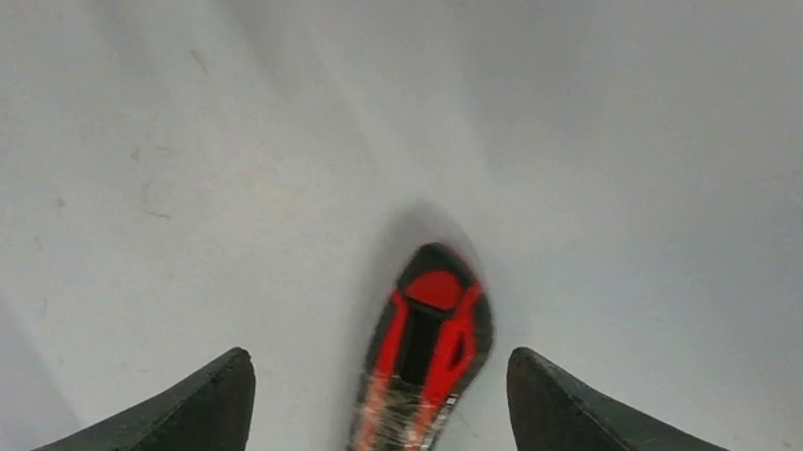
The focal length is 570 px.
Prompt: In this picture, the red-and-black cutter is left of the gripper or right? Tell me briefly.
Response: My answer: right.

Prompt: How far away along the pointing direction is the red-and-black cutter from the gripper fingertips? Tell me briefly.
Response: 2.7 cm or so.

